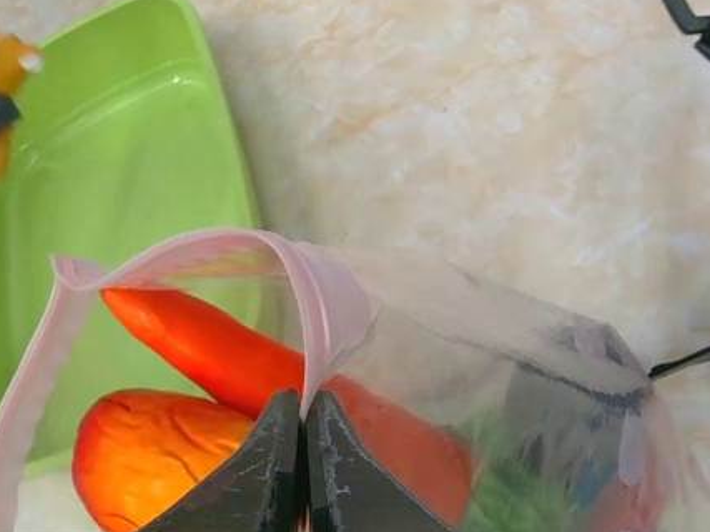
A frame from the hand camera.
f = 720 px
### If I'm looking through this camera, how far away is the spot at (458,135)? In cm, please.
51.6cm

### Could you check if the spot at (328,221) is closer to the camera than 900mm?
Yes

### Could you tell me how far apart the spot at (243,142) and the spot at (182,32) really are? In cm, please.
10.0cm

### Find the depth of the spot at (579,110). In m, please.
0.490m

